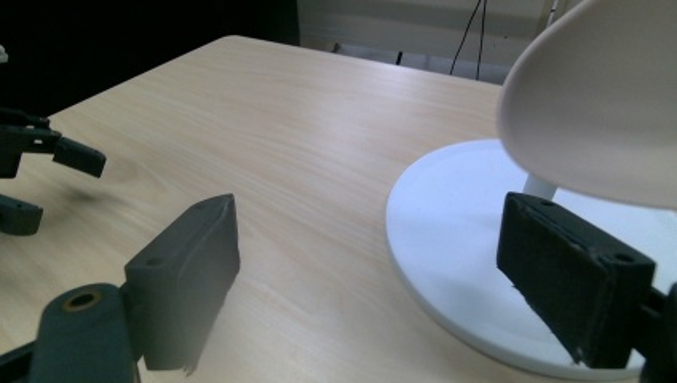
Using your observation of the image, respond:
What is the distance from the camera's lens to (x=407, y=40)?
4.928 feet

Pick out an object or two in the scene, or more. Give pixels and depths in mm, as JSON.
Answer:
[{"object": "spoon bowl", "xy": [599, 104], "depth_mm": 165}]

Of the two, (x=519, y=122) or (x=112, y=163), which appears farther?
(x=112, y=163)

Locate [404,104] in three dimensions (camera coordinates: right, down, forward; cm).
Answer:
(8.0, -10.4, 41.7)

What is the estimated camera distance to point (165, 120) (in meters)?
0.441

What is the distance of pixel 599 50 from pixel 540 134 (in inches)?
1.69

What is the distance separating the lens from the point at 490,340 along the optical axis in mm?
196

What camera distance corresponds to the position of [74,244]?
0.961 feet

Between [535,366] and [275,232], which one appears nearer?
[535,366]

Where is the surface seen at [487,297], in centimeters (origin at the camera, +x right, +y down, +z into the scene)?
(9.3, 6.6, 21.5)

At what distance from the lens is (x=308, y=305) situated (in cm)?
23.3

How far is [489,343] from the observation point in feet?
0.644

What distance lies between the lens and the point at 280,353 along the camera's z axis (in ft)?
0.693

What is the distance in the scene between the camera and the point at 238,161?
1.182ft

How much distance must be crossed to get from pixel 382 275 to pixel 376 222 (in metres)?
0.051

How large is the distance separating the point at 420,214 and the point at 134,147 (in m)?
0.333

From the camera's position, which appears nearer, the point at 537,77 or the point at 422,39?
the point at 537,77

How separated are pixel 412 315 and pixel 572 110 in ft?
0.481
